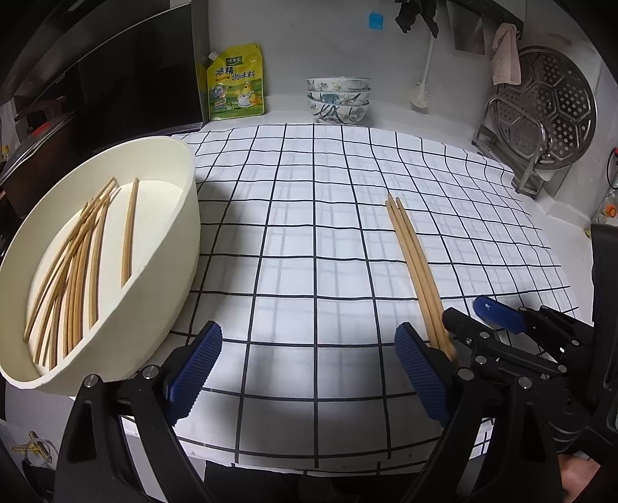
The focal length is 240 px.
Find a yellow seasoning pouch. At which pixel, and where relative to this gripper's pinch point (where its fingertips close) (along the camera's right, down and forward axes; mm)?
[236,81], offset (-155, -414, 253)

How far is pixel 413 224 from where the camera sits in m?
0.241

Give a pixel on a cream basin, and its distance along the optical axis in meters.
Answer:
(182, 217), 0.126 meters

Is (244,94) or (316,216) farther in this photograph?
(244,94)

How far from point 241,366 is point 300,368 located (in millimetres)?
39

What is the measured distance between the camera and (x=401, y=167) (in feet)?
1.042

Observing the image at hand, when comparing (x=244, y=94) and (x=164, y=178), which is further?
(x=244, y=94)

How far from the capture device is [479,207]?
275 mm

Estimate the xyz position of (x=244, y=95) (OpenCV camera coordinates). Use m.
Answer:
(-0.137, -0.347, 0.401)

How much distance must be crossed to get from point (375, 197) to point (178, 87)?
45.0 centimetres

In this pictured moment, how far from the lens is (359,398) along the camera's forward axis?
0.438 ft

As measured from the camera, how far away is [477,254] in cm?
21.9

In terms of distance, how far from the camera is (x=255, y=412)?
123mm

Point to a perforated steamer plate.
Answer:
(548, 112)

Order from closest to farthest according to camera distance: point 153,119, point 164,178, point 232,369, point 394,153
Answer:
point 232,369
point 164,178
point 394,153
point 153,119

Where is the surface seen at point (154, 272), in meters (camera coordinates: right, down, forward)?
(-0.082, 0.007, 0.106)

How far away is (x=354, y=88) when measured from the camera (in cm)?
31.3

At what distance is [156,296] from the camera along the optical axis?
4.45 inches

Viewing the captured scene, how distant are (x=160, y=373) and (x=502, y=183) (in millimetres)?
549

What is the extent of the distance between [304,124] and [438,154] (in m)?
0.237
